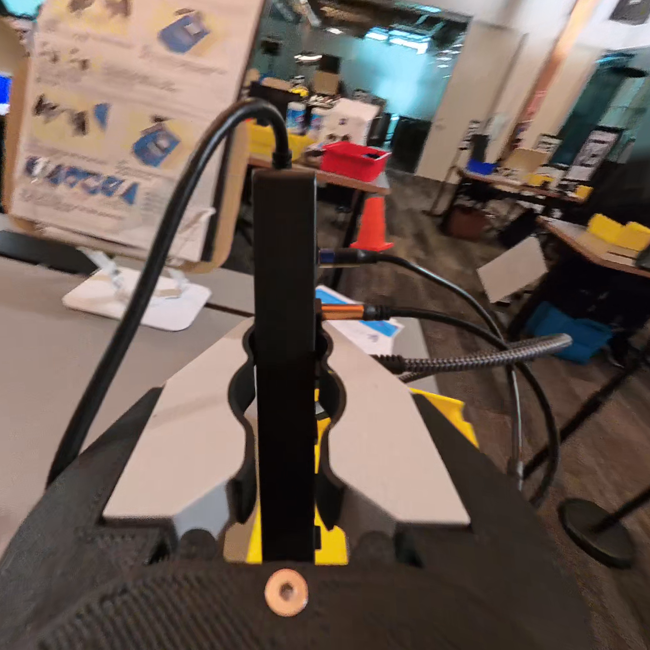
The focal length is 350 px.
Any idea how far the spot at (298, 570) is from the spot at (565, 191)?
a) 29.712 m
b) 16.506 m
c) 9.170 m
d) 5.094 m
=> d
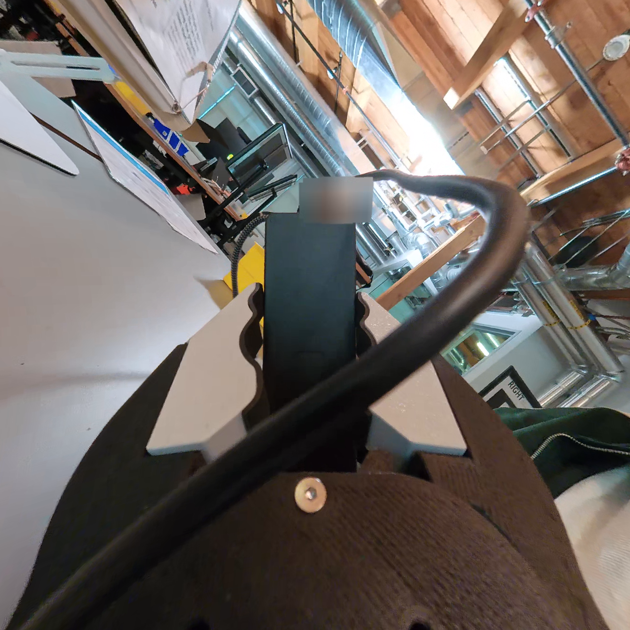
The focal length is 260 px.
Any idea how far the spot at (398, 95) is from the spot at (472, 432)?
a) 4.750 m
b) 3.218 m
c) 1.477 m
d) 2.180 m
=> b
